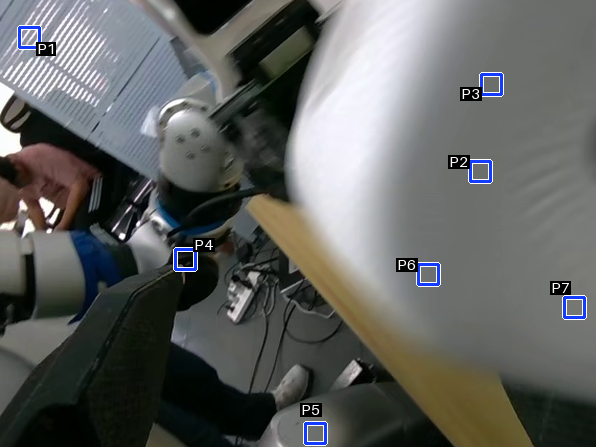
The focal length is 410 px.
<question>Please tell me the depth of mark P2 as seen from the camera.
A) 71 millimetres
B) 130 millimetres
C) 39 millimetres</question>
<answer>A)</answer>
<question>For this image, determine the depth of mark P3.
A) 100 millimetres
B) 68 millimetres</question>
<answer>B)</answer>
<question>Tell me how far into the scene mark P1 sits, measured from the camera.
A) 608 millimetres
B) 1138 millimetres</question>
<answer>B)</answer>
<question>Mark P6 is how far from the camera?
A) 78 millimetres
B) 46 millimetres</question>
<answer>A)</answer>
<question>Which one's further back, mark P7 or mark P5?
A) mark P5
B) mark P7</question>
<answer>A)</answer>
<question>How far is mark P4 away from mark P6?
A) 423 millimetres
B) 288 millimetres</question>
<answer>B)</answer>
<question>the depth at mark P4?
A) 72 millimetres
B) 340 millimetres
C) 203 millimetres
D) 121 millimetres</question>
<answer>B)</answer>
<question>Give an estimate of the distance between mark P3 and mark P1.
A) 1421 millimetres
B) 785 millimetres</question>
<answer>A)</answer>
